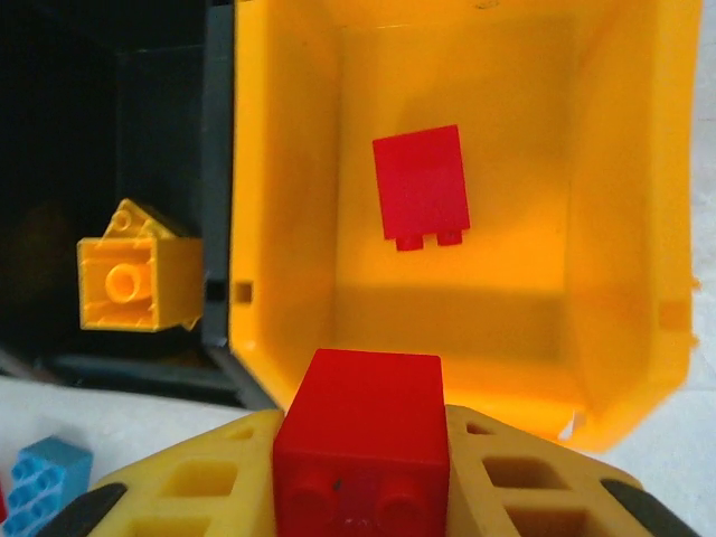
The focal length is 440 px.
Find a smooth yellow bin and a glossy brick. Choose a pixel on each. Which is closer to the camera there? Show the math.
Smooth yellow bin: pixel (555, 318), depth: about 18.1 cm
Glossy brick: pixel (361, 459), depth: about 6.5 cm
Depths: 6.5 < 18.1
Answer: glossy brick
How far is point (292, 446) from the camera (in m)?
0.069
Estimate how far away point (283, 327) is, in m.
0.144
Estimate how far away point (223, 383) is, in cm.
17.2
